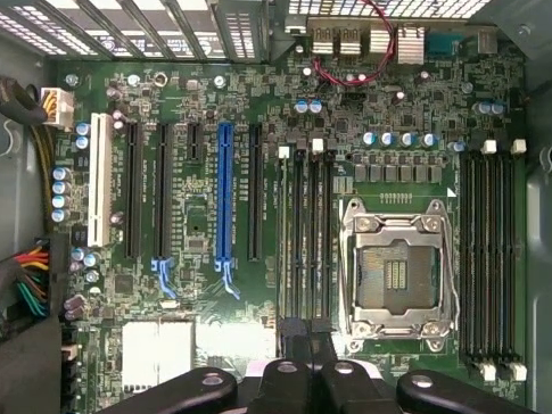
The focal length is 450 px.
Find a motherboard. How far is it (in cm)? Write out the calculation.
Pixel: (237, 199)
Opposite edges: (70, 233), (524, 220)
Apparent span = sqrt((524 - 70)^2 + (233 - 220)^2) = 454 px
Actual span ≈ 30.9 cm
Distance = focal length * actual span / apparent span = 450 * 30.9 / 454 = 30.6 cm
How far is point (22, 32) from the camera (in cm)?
24.7
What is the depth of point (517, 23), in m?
0.249
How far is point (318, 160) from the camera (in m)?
0.304
